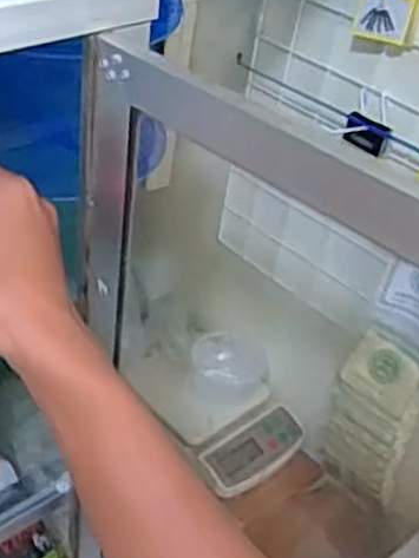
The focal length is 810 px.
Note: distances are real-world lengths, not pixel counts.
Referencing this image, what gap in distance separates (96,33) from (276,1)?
1.586 ft

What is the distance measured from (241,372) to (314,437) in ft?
0.405

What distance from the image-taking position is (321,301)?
38.08 inches

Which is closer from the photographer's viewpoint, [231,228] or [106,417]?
[106,417]

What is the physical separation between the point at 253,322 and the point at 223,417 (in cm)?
12.9

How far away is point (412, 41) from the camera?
0.769 metres

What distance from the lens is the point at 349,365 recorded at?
936 mm

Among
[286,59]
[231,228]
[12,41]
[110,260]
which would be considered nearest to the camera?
[12,41]

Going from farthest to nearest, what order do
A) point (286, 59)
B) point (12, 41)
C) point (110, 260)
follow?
point (286, 59) > point (110, 260) > point (12, 41)

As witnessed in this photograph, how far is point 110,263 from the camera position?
1.609 ft

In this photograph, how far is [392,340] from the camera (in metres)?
0.895

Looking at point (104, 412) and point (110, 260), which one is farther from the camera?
point (110, 260)

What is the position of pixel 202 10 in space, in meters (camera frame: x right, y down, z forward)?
(-0.008, -0.311, 0.915)

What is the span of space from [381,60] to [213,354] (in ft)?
1.476

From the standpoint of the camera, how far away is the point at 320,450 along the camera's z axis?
3.494ft

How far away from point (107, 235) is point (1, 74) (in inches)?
10.31

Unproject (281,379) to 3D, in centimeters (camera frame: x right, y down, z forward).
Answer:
(9.2, 12.9, 106.8)

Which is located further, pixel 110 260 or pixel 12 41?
pixel 110 260

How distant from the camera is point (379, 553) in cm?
104.7

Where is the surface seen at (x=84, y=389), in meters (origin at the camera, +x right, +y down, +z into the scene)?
(-0.063, 0.055, 0.405)

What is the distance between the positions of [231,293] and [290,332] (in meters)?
0.096

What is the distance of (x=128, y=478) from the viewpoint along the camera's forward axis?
409mm

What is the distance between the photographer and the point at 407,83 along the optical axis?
31.12 inches
